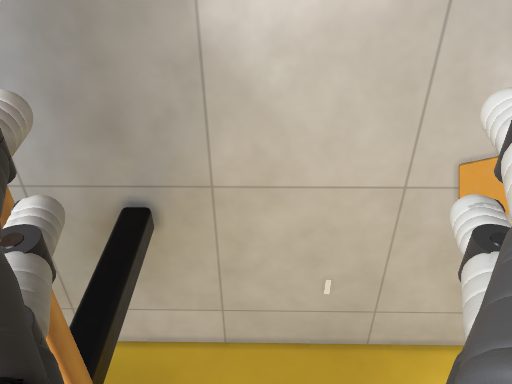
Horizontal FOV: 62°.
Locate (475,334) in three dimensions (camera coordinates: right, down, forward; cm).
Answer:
(2.9, 1.9, 5.6)

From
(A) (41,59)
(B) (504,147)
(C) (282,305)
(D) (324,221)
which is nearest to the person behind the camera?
(B) (504,147)

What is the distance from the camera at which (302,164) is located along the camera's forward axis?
127.1 cm

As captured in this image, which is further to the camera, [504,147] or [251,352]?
[251,352]

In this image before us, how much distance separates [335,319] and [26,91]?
1341mm

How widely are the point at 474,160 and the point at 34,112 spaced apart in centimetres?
127.3

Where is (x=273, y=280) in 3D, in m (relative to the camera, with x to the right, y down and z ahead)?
(0.065, 0.328, 1.572)

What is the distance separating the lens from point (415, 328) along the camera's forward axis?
5.648 ft

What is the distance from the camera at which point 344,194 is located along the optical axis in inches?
52.50

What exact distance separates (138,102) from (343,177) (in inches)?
25.07

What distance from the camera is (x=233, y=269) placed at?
5.059 feet

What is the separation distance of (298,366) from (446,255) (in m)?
0.727

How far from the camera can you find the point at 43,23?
1046mm

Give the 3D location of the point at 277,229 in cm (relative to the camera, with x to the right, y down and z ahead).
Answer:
(7.2, 12.6, 142.5)

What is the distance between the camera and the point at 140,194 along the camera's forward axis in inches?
53.15

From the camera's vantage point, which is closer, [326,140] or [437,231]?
[326,140]

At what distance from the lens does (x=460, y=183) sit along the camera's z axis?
4.220ft

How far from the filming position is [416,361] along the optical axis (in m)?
1.724

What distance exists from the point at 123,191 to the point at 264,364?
36.04 inches

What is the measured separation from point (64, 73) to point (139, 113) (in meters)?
0.213

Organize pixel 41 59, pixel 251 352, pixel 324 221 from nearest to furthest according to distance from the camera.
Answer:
1. pixel 41 59
2. pixel 324 221
3. pixel 251 352

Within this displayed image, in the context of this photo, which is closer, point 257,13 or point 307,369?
point 257,13

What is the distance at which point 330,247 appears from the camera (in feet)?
4.817
